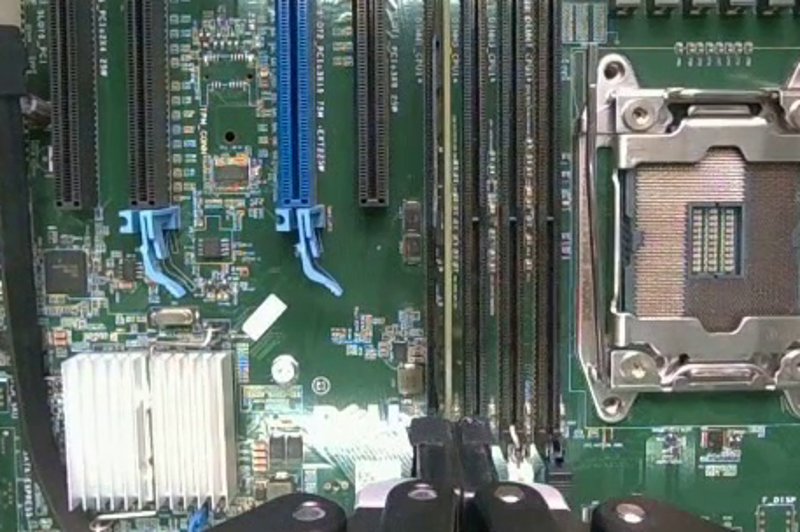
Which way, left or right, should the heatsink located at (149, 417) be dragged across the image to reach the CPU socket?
Right
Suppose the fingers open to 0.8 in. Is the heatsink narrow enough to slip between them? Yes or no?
No
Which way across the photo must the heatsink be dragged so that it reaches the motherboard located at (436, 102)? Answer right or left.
Right
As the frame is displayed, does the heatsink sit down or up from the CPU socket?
Down
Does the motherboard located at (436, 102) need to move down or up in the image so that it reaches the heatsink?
Down
